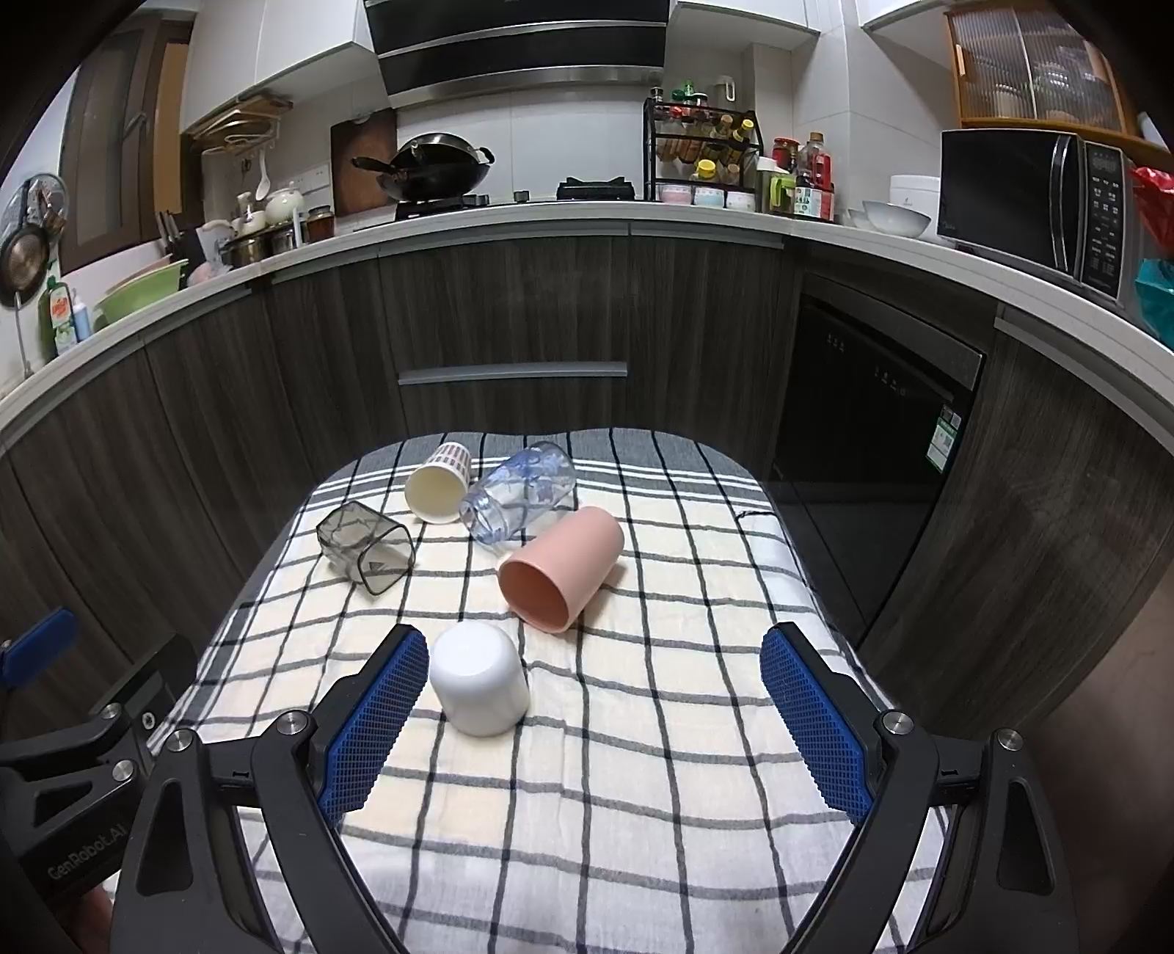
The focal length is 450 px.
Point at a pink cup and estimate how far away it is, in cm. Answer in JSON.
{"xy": [552, 571], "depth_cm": 33.6}
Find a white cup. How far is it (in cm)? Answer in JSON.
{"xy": [475, 664], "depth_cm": 27.0}
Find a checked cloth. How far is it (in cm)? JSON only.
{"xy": [650, 809], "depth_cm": 24.2}
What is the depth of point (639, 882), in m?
0.199
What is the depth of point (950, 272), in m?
0.372
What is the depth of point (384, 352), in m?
1.014
